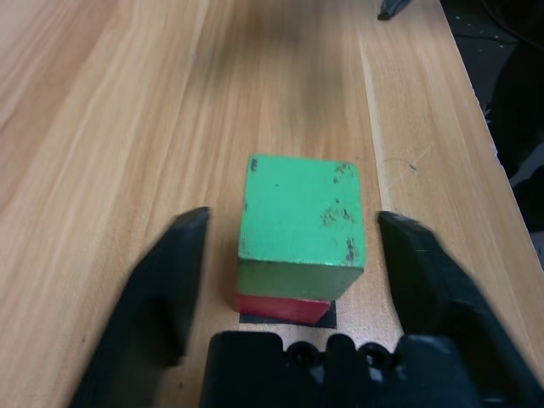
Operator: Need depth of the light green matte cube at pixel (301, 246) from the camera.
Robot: 4.1 inches.
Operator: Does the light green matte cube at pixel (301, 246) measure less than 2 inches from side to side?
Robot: Yes.
